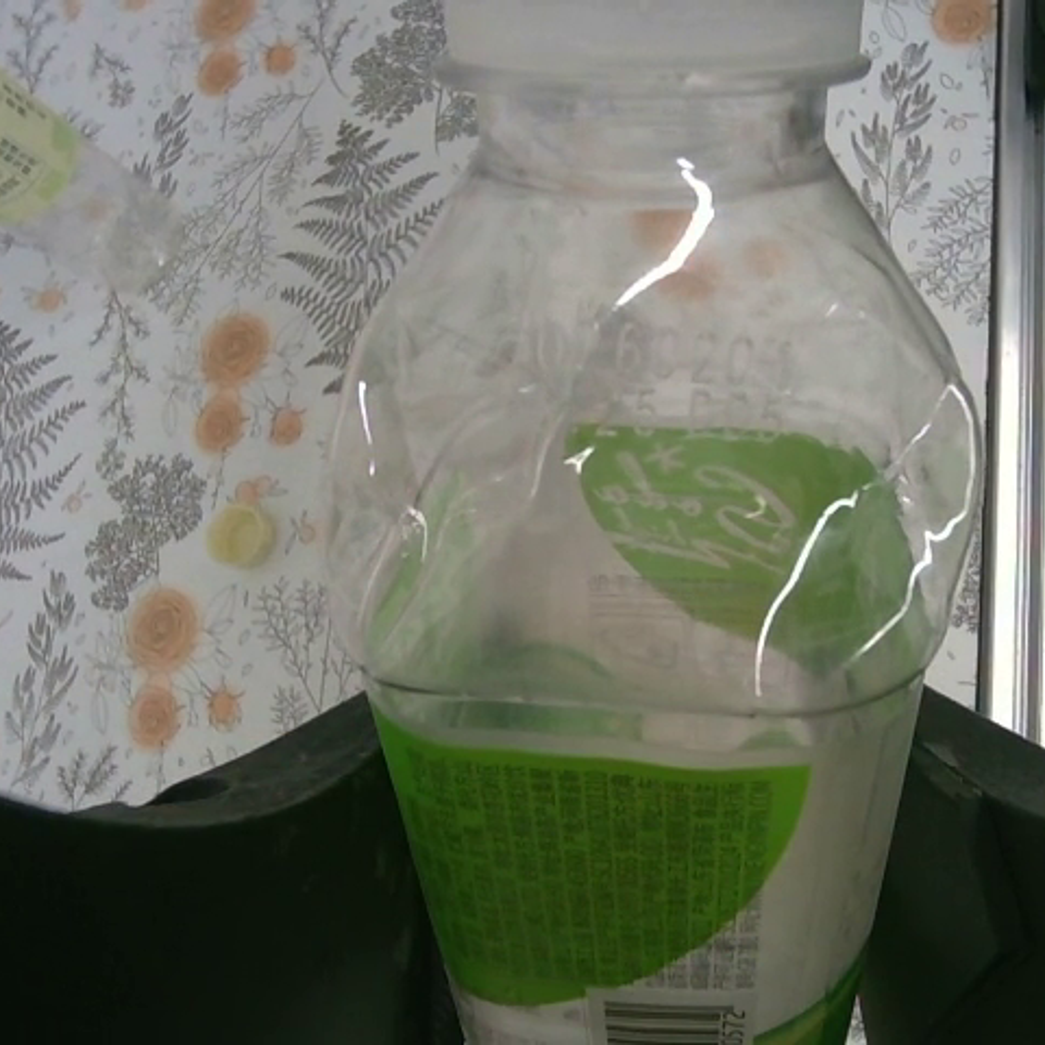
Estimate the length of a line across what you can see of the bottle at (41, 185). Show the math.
True size ≈ 5.7 cm
Opposite edges: (6, 231), (80, 135)
Size in pixels = sqrt((80 - 6)^2 + (231 - 135)^2) = 121 px
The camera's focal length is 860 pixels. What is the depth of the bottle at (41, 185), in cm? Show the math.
Depth = focal length * true size / size in pixels = 860 * 5.7 / 121 = 40.5 cm
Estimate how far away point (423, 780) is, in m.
0.078
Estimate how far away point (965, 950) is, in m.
0.072
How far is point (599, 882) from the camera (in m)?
0.076
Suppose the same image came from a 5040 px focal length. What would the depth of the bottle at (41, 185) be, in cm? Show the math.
Depth = focal length * true size / size in pixels = 5040 * 5.7 / 121 = 237.4 cm
